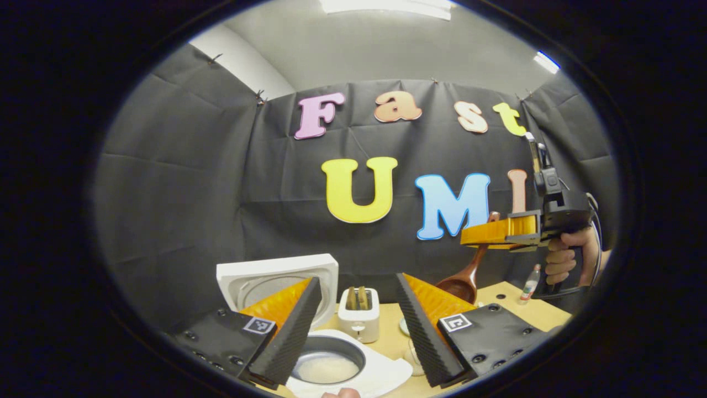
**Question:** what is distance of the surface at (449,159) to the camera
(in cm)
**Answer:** 72.4 cm

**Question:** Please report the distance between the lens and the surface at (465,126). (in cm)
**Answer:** 70.6 cm

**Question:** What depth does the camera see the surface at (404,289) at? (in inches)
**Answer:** 4.6 in

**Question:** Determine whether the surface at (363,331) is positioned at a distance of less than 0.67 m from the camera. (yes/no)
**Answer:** yes

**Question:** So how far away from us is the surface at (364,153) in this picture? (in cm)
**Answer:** 82.1 cm

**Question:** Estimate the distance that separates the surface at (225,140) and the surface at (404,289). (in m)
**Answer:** 1.087 m

